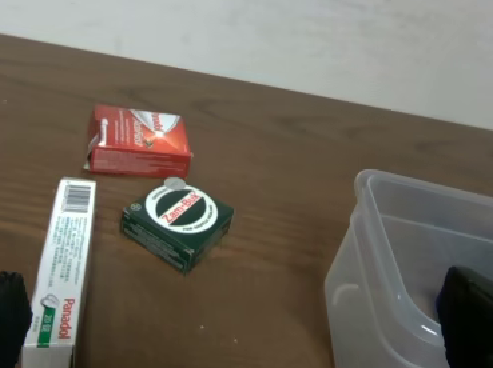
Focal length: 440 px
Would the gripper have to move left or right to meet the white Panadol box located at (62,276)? left
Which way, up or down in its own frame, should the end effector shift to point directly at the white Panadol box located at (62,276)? down
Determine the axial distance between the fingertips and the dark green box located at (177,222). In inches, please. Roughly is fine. approx. 7 in
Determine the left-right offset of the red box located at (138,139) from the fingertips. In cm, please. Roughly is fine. left 8 cm
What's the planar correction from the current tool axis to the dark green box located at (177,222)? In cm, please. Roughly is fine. left 3 cm; down 12 cm
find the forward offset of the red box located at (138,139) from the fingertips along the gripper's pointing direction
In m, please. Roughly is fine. approx. 0.27 m
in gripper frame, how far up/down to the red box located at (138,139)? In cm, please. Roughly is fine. down 10 cm
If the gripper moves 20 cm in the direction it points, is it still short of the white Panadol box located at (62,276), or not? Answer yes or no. no
